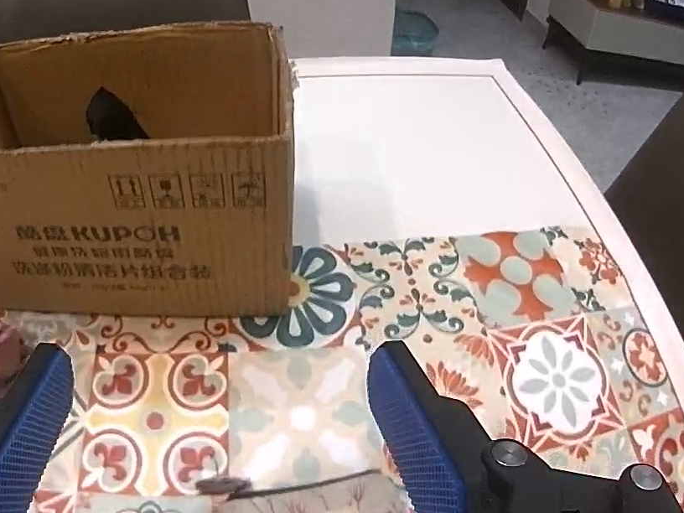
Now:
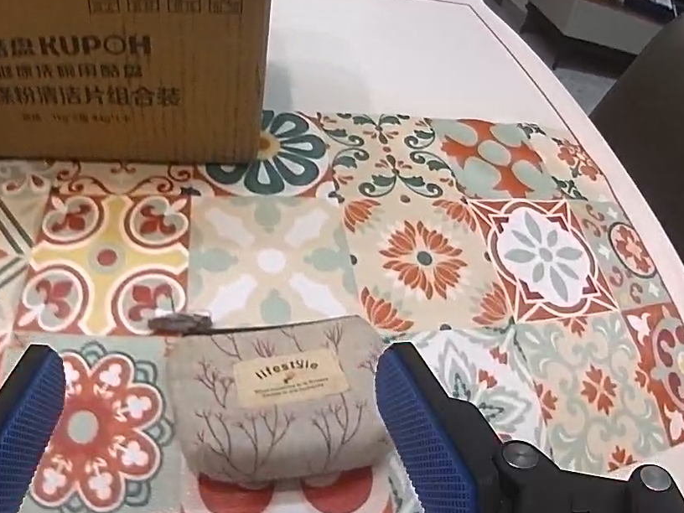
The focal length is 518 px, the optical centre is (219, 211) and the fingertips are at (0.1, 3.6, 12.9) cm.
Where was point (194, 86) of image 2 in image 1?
[223, 264]
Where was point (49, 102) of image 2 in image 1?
[86, 275]
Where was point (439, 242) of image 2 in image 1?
[458, 382]
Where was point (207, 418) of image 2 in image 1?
out of view
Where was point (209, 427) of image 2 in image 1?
out of view
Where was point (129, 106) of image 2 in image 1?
[164, 279]
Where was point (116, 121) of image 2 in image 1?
[153, 289]
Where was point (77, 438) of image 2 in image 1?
out of view
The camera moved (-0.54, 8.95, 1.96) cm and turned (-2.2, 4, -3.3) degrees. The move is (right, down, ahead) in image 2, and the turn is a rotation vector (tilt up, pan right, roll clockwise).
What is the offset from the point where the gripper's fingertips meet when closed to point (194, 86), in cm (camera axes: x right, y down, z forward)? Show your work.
In image 1: (223, 264)
Lens distortion: small
Corrected for the turn = (223, 264) rotated by (2.2, -4, 3.3) degrees = (184, 243)
Disparity in y = 243 - 86 = 157 px
Pixels from centre = 243 - 211 = 32 px
Depth = (focal length × move down - pixels from centre × move ahead) / disparity = (518 × 8.95 - 32 × 1.96) / 157 = (4636.1 - 62.72) / 157 = 4573.38 / 157 = 29.1 cm
Right of the camera ≈ -1.5 cm
Down from the camera ≈ -7.2 cm
From the fingertips = (right, down, depth) - fingertips = (-1.5, -7.2, 29.1) - (0.1, 3.6, 12.9) = (-1.6, -10.8, 16.2) cm
Between the fingers? no
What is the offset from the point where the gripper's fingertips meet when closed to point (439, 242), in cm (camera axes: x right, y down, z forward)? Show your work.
In image 1: (458, 382)
Lens distortion: too large to triangulate
Depth by eye ≈ 29.4 cm
Right of the camera ≈ 13.3 cm
Down from the camera ≈ 1.9 cm
From the fingertips = (right, down, depth) - fingertips = (13.3, 1.9, 29.4) - (0.1, 3.6, 12.9) = (13.2, -1.7, 16.5) cm
Between the fingers? no
